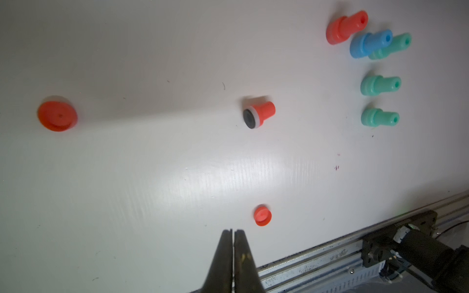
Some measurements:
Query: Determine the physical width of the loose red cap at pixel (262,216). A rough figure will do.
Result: 3cm
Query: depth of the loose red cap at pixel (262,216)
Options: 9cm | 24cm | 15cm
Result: 24cm
